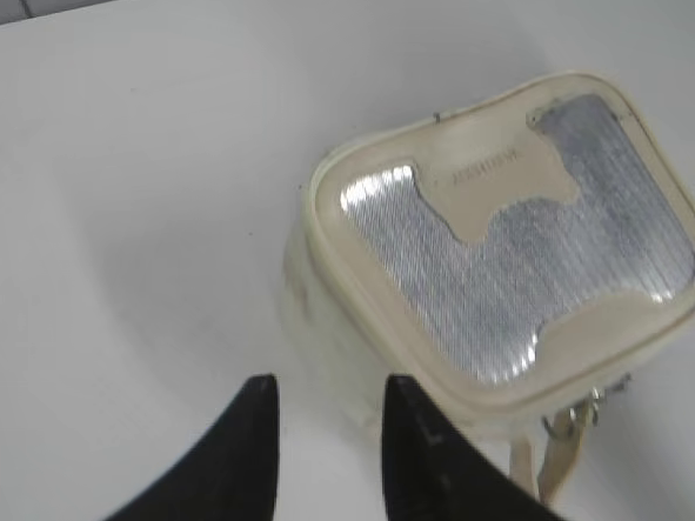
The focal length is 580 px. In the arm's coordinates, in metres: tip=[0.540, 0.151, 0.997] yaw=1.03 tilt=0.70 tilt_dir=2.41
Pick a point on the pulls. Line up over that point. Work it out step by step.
Pulls: pixel (586, 409)
Where the gripper would land: (262, 443)
Offset right in the picture: about 0.198 m
Offset up in the picture: about 0.022 m
Picture right, in the arm's axes = (cos(yaw), sin(yaw)) = (cos(1.03), sin(1.03)) = (0.515, 0.857)
Picture up, in the arm's axes = (-sin(yaw), cos(yaw)) = (-0.857, 0.515)
Move = offset right * picture right + offset up * picture up = 0.198 * (0.515, 0.857) + 0.022 * (-0.857, 0.515) = (0.083, 0.181) m
Target = tip + move = (0.540, 0.151) + (0.083, 0.181) = (0.623, 0.332) m
Distance to move = sqrt(0.083^2 + 0.181^2) = 0.199 m
Lined up before moving (within 0.02 m)? 0.199 >= 0.02, so no
